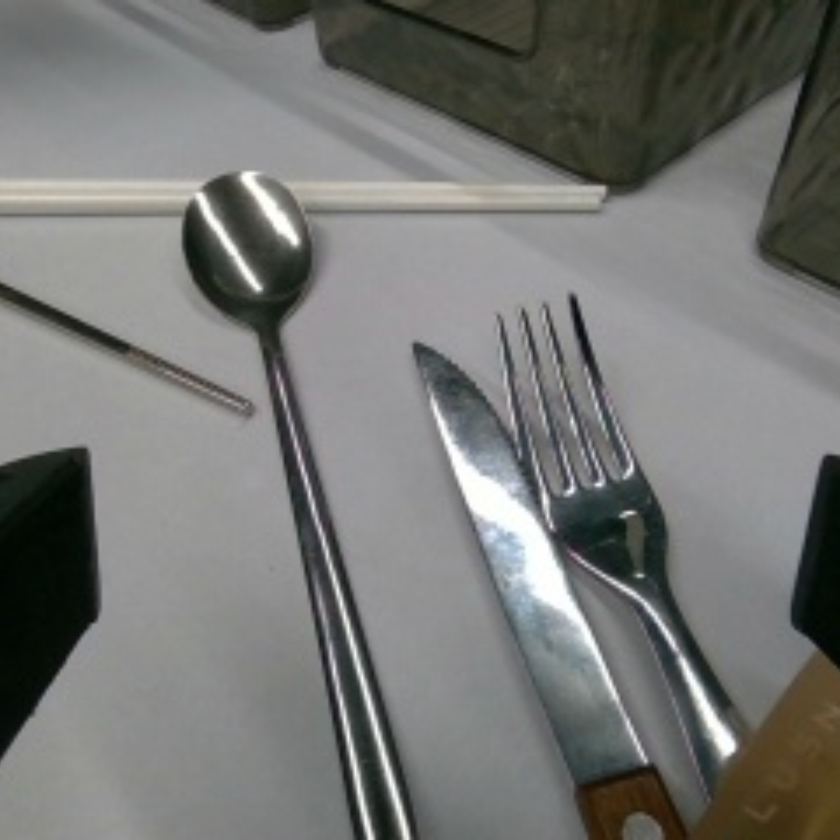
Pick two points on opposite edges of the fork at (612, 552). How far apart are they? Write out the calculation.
Actual size ~ 1.8 cm
Edges: (582, 565), (667, 531)
Apparent size = sqrt((667 - 582)**2 + (565 - 531)**2) = 92 px
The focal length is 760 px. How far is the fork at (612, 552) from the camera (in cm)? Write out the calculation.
Depth = focal length * actual size / apparent size = 760 * 1.8 / 92 = 14.9 cm
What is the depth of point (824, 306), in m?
0.18
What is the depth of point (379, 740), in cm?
13.0
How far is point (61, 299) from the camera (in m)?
0.22
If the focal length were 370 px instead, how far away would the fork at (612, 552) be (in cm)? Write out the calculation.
Depth = focal length * actual size / apparent size = 370 * 1.8 / 92 = 7.2 cm
